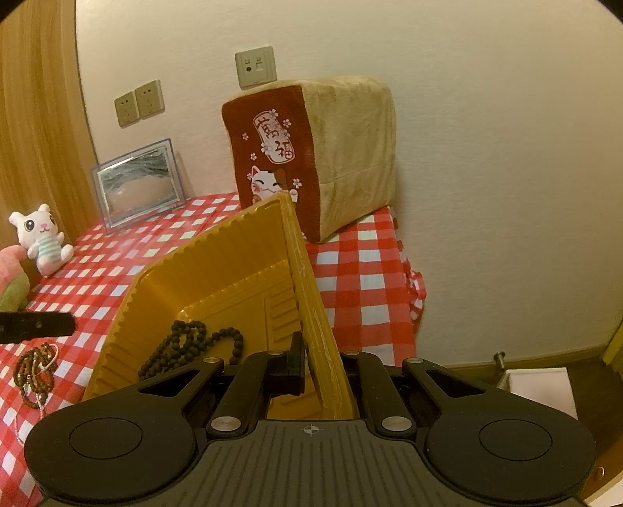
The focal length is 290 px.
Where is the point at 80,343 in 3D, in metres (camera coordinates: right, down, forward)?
(-0.310, 0.099, 0.291)

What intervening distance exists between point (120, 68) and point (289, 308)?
786 mm

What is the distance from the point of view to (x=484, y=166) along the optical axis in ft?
1.763

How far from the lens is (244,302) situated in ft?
0.869

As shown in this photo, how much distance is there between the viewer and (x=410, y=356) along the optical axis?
0.233 meters

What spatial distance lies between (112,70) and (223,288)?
73.4cm

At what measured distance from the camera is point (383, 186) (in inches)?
17.54

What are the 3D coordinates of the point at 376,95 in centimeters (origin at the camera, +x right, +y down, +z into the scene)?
(9.5, -25.2, 36.3)

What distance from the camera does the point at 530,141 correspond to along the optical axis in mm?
475

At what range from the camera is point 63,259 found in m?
0.482

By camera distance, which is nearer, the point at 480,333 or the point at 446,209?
the point at 446,209

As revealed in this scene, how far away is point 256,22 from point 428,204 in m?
0.557

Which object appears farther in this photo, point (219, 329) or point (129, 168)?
point (129, 168)

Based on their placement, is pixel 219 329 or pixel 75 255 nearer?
pixel 219 329

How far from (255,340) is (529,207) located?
2.311 feet

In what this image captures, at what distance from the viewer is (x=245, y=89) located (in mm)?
529

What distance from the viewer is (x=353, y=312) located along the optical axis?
11.38 inches

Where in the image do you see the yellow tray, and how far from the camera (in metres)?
[249,273], 0.296 metres

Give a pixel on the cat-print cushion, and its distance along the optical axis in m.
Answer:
(312, 156), 0.333 m
